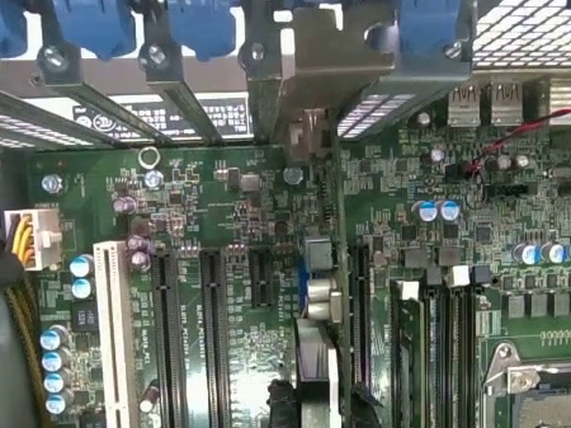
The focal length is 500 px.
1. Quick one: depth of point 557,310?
22 cm
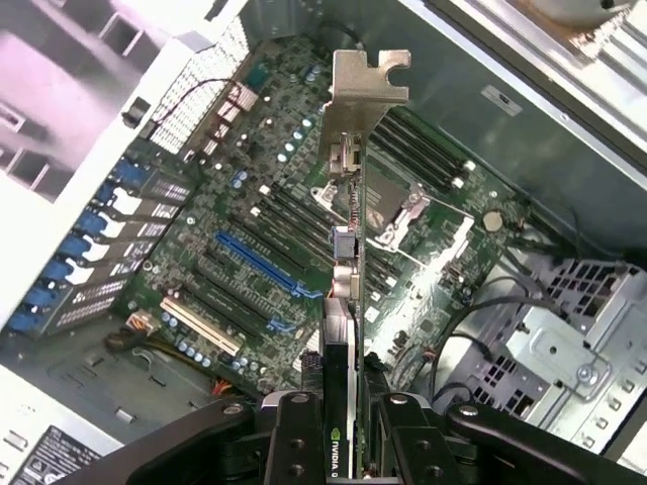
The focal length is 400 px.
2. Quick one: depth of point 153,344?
37 cm
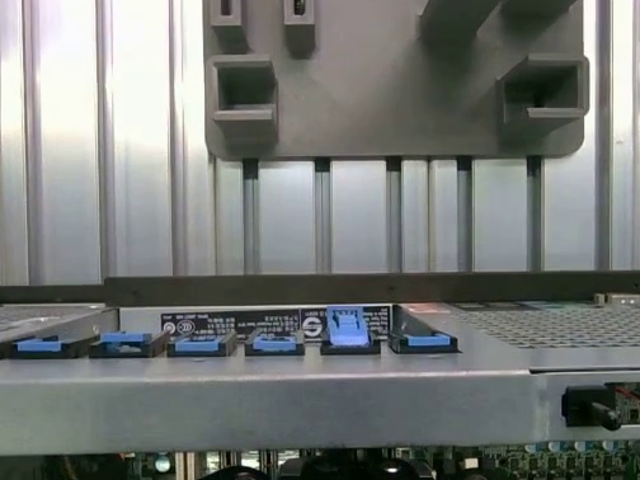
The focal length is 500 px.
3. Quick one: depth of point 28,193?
28 cm
